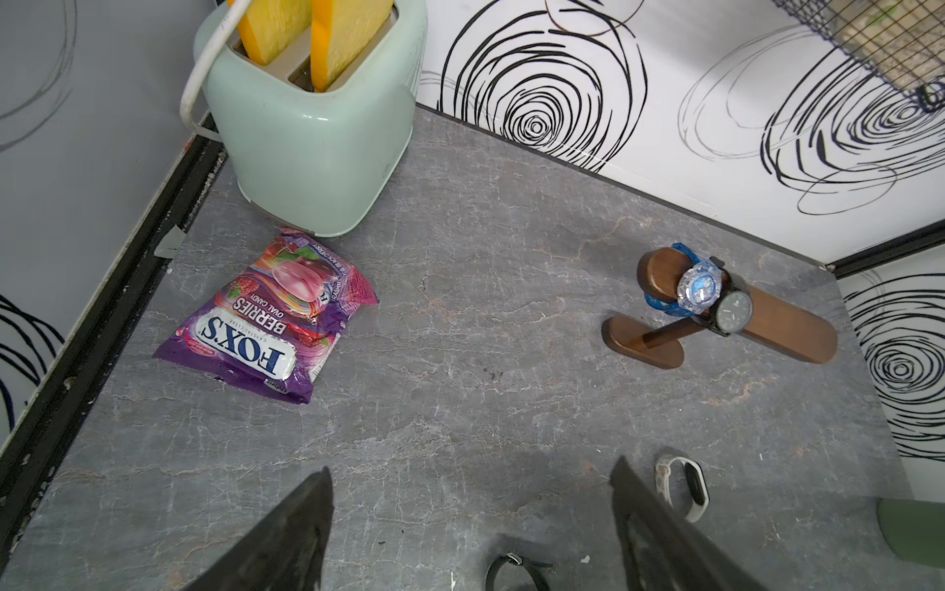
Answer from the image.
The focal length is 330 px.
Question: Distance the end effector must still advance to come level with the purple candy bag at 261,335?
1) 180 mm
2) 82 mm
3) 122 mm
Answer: 1)

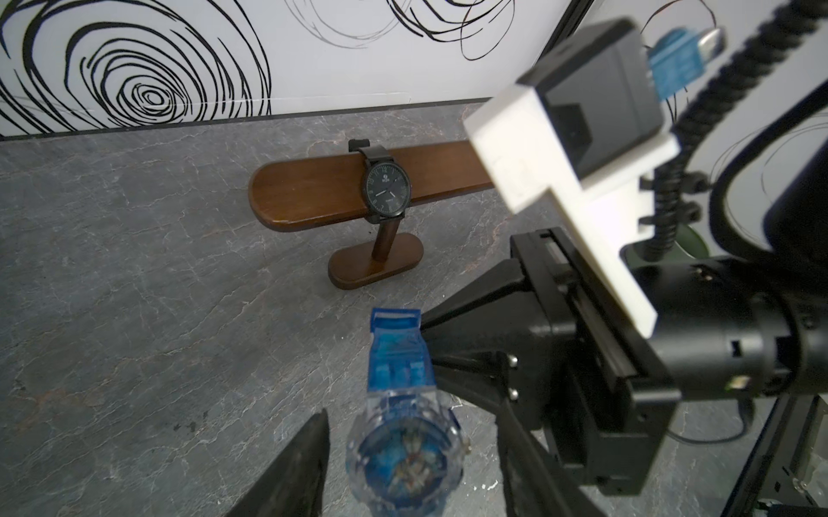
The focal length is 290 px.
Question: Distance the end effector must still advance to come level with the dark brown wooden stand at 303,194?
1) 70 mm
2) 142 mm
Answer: 2)

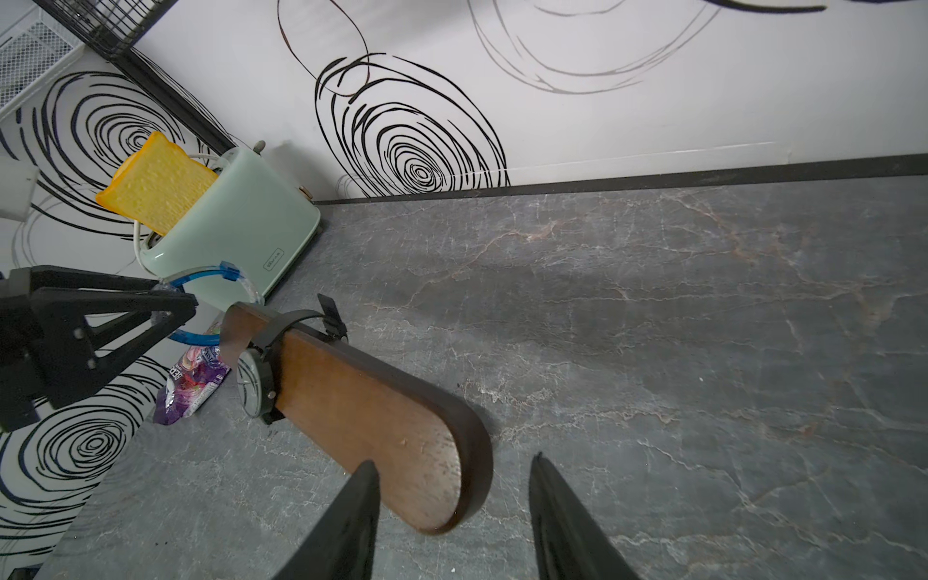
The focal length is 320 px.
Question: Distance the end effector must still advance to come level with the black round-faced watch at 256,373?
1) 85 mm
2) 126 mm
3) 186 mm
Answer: 1)

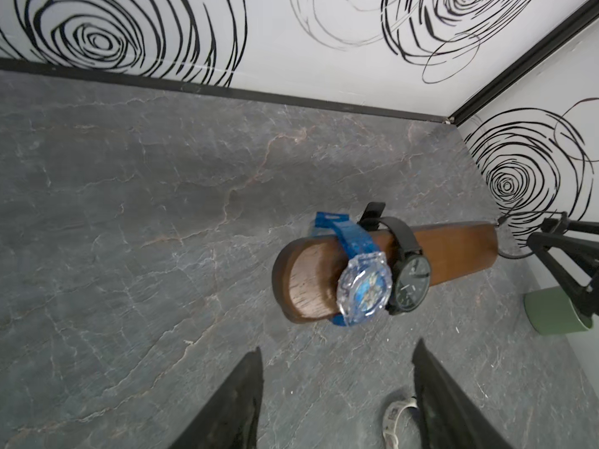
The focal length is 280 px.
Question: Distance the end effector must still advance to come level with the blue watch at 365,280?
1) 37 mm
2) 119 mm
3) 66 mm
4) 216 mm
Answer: 3)

